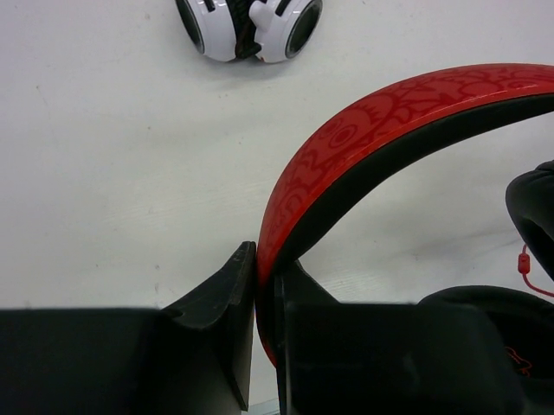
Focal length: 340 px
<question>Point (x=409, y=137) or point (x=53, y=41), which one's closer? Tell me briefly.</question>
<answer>Point (x=409, y=137), it seems.</answer>
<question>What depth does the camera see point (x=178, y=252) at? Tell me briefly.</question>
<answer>Around 368 mm.</answer>
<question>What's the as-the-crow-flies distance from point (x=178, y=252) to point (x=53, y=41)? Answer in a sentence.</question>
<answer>That's roughly 269 mm.</answer>
